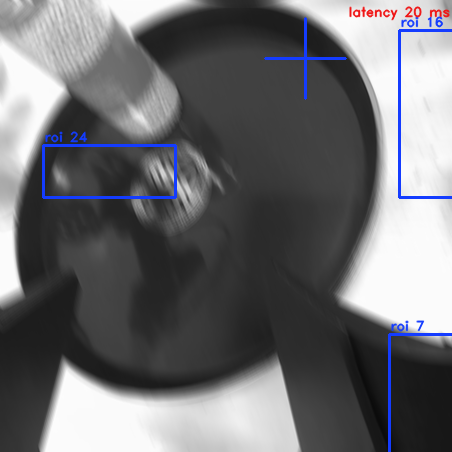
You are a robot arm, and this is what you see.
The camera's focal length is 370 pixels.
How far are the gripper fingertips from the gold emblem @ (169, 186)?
about 0.151 metres
